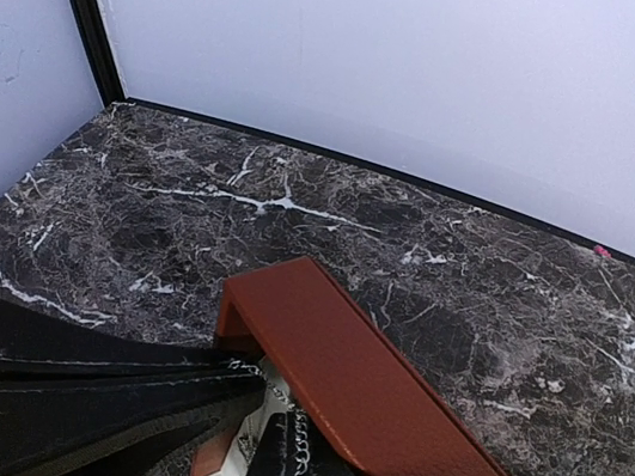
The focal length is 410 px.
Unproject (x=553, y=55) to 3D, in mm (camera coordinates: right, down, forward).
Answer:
(213, -159, 300)

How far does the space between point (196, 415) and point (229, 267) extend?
0.28 meters

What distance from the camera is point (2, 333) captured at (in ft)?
0.22

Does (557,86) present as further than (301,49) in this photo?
No

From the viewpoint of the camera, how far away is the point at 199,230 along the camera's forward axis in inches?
15.48

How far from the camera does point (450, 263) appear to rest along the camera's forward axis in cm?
36.8

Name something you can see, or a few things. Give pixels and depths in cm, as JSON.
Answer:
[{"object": "lid", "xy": [366, 388], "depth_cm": 8.3}]

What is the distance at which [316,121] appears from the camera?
477 millimetres

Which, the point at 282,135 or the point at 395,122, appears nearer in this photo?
the point at 395,122

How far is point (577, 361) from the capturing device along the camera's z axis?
299mm

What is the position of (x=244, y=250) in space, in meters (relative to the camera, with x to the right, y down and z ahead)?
(-0.068, 0.012, 0.377)

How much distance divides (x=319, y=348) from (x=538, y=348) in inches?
11.83

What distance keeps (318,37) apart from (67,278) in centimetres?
35.6

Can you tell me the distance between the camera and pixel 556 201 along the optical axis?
400 millimetres

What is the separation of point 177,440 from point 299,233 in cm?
30.2

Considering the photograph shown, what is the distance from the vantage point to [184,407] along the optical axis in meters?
0.08

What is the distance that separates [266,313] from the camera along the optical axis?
0.306ft

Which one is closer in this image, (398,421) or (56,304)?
(398,421)
